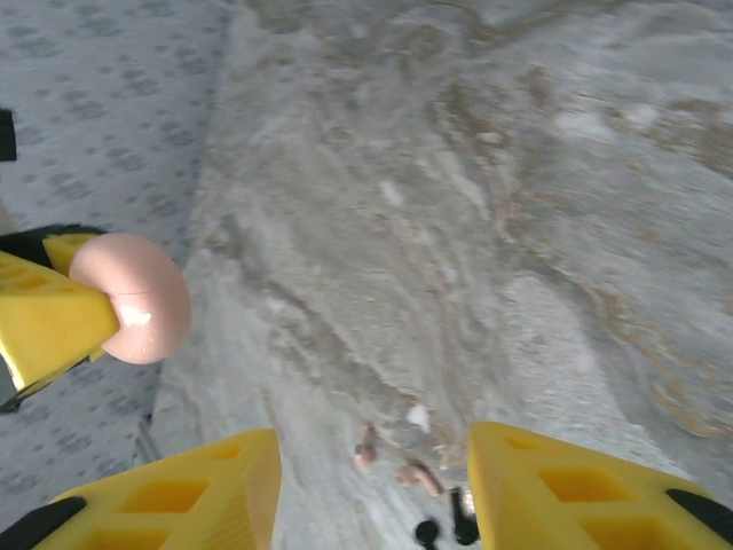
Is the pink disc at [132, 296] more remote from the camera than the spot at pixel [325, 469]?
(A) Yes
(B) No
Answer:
B
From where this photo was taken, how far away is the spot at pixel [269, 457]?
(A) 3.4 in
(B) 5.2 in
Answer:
A
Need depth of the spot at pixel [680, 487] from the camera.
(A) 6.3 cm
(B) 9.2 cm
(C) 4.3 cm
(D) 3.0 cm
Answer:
A
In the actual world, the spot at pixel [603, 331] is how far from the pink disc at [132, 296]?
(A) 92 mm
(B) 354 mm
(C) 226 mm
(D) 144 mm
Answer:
C
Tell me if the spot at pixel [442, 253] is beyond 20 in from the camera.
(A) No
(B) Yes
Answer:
A
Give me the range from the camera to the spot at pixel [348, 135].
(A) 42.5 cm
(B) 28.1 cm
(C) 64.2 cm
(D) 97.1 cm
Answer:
A
